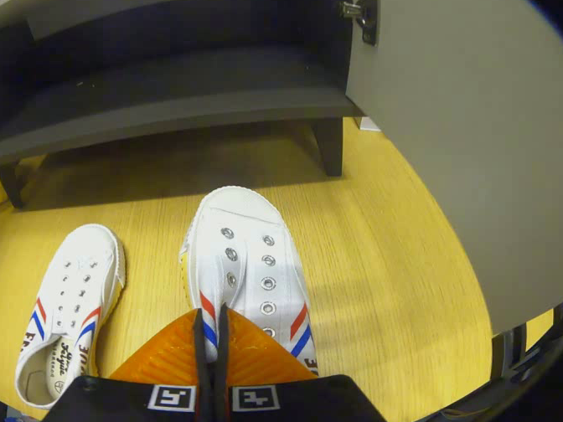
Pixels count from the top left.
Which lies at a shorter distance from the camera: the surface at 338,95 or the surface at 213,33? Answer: The surface at 338,95.
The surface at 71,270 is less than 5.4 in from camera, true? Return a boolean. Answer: False
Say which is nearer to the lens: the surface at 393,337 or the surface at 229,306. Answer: The surface at 229,306.
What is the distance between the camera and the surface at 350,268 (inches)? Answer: 9.7 in.
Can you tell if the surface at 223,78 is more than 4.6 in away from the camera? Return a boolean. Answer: True
